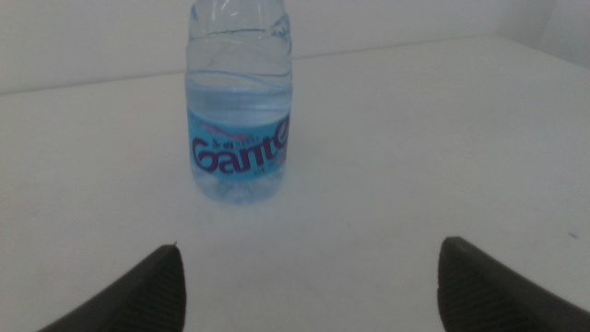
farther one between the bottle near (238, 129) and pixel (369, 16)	pixel (369, 16)
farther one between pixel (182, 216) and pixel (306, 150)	pixel (306, 150)
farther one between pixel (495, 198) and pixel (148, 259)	pixel (495, 198)
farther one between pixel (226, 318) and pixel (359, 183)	pixel (359, 183)
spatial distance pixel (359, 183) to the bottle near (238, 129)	112 millimetres
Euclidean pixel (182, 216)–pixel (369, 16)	376 millimetres
